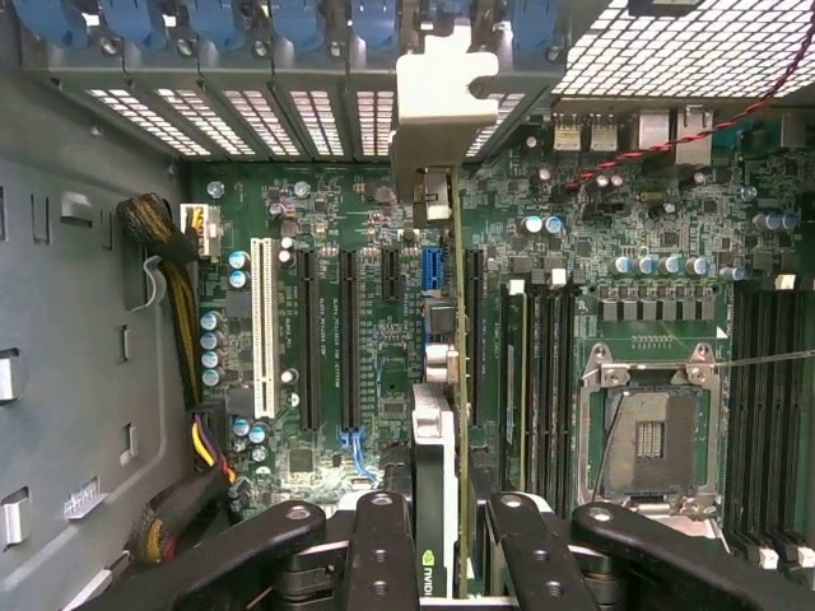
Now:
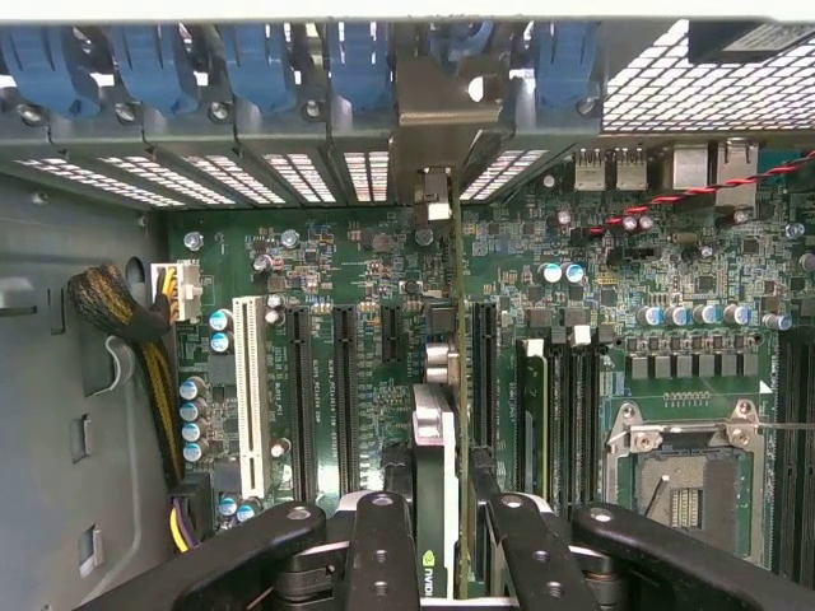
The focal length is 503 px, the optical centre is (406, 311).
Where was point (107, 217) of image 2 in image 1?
[145, 158]
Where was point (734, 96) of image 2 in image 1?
[683, 59]
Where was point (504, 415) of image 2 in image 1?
[489, 352]
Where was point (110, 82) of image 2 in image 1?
[172, 23]
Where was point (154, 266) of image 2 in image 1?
[183, 206]
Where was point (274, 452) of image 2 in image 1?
[284, 379]
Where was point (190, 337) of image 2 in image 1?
[210, 276]
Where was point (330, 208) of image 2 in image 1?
[338, 163]
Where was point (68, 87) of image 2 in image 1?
[146, 21]
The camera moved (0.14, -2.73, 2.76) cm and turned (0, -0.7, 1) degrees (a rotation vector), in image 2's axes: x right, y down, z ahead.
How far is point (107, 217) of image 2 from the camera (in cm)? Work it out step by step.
Match in image 1: (145, 158)
Lens distortion: small
Without the rotation = (145, 158) rotated by (0, 0.7, -1) degrees = (150, 163)
Parallax in y = 163 - 217 = -54 px
Pixels from centre = 163 - 311 = -148 px
Depth = (focal length × move down - pixels from centre × move ahead) / parallax = (503 × (-2.73) - (-148) × 2.76) / (-54) = (-1373.19 - (-408.48)) / (-54) = -964.71 / (-54) = 17.9 cm
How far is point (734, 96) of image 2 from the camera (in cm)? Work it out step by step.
Match in image 1: (683, 59)
Lens distortion: small
Without the rotation = (683, 59) rotated by (0, 0.7, -1) degrees = (687, 52)
Parallax in x = 687 - 734 = -47 px
Pixels from centre = 687 - 406 = 281 px
Depth = (focal length × move right - pixels from centre × move ahead) / parallax = (503 × 0.14 - 281 × 2.76) / (-47) = (70.42 - 775.56) / (-47) = -705.14 / (-47) = 15.0 cm
